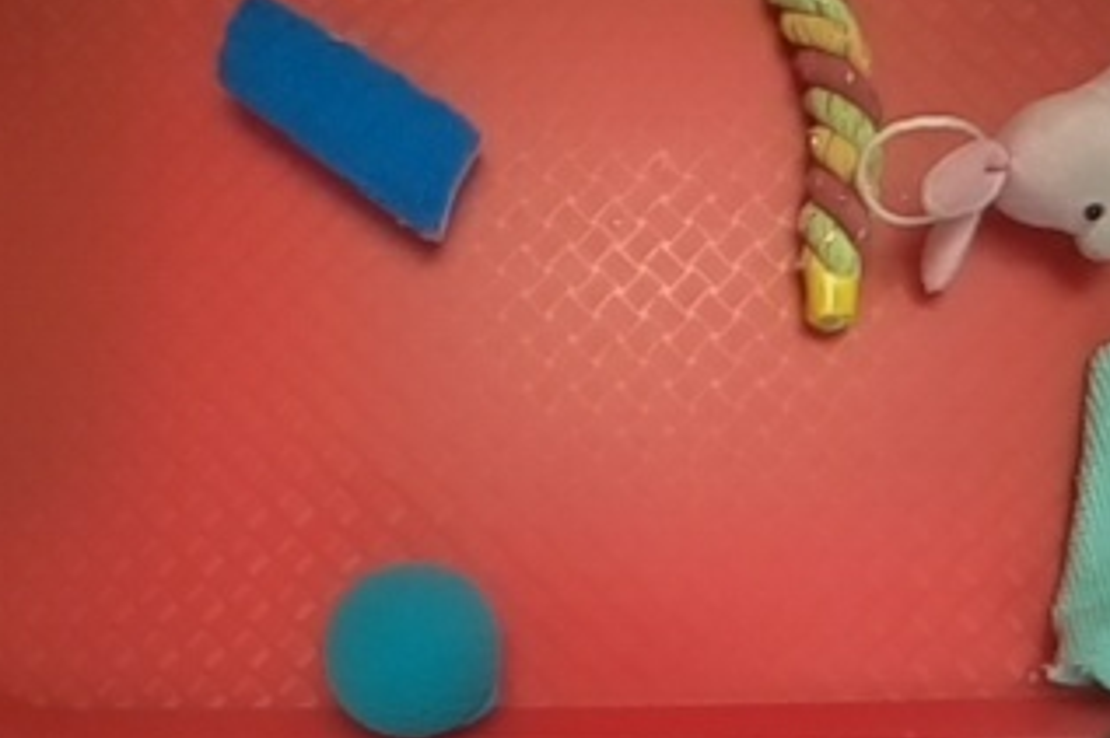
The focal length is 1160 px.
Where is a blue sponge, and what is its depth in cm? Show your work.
Pixel: (351, 113)
Edge pixels: (313, 164), (381, 62)
Size in pixels = sqrt((381 - 313)**2 + (164 - 62)**2) = 123 px
Actual size ~ 2.9 cm
Depth = focal length * actual size / size in pixels = 1160 * 2.9 / 123 = 27.3 cm
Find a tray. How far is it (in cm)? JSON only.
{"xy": [600, 442], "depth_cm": 28.3}
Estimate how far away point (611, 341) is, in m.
0.28
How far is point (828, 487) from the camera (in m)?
0.28
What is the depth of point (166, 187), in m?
0.28
